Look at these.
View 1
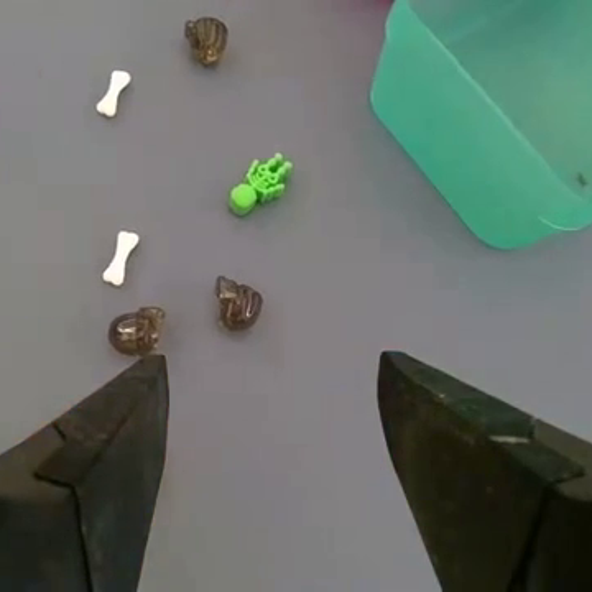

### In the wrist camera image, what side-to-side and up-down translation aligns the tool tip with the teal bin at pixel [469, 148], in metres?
Right: 0.095 m / up: 0.035 m.

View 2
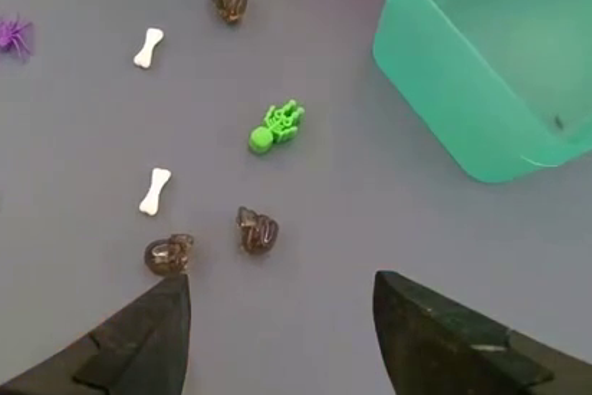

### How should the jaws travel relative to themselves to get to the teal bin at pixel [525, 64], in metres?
Right: 0.164 m / up: 0.048 m / forward: 0.199 m.

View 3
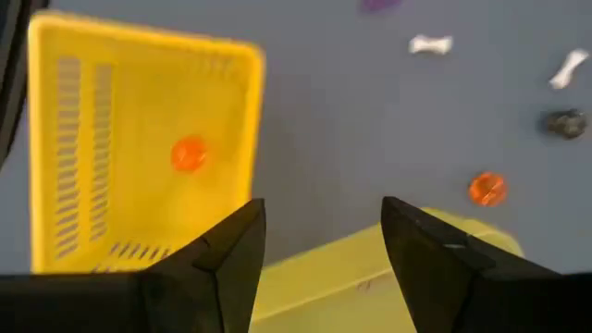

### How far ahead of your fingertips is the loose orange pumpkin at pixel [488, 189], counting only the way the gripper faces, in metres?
Approximately 0.097 m.

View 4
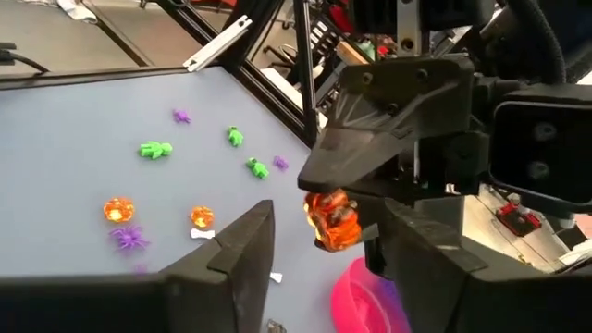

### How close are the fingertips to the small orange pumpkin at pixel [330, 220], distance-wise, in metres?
Approximately 0.013 m.

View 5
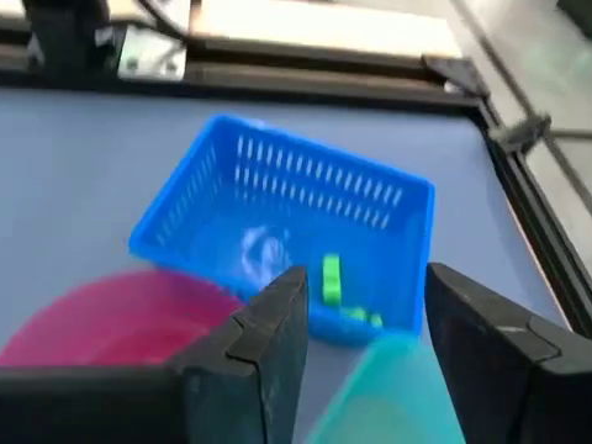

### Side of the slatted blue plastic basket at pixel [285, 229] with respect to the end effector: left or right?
Left.

